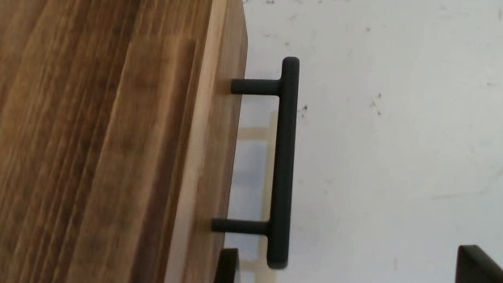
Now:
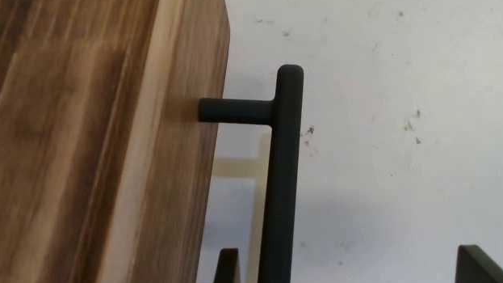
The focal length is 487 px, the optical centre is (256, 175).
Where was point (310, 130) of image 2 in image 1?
[305, 107]
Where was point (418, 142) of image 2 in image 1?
[380, 114]
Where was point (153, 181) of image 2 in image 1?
[212, 116]
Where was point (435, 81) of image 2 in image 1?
[392, 74]
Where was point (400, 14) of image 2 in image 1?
[368, 29]
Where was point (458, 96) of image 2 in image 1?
[408, 83]
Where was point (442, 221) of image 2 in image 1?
[395, 163]
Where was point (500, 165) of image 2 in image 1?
[435, 127]
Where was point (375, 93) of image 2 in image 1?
[350, 82]
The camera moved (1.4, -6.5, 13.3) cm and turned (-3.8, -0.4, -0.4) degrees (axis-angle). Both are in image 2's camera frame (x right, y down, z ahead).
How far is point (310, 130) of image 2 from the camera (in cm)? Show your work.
In image 1: (305, 107)
Lens distortion: small
Corrected for the turn = (305, 107) rotated by (3.8, 0.4, 0.4) degrees = (310, 74)
Parallax in y = 74 - 130 = -56 px
Pixels from centre = 74 - 175 = -101 px
Depth = (focal length × move down - pixels from centre × move ahead) / parallax = (487 × (-6.5) - (-101) × 13.3) / (-56) = (-3165.5 - (-1343.3)) / (-56) = -1822.2 / (-56) = 32.5 cm
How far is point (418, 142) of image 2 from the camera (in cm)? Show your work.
In image 1: (380, 114)
Lens distortion: small
Corrected for the turn = (380, 114) rotated by (3.8, 0.4, 0.4) degrees = (386, 82)
Parallax in y = 82 - 142 = -60 px
Pixels from centre = 82 - 175 = -93 px
Depth = (focal length × move down - pixels from centre × move ahead) / parallax = (487 × (-6.5) - (-93) × 13.3) / (-60) = (-3165.5 - (-1236.9)) / (-60) = -1928.6 / (-60) = 32.1 cm
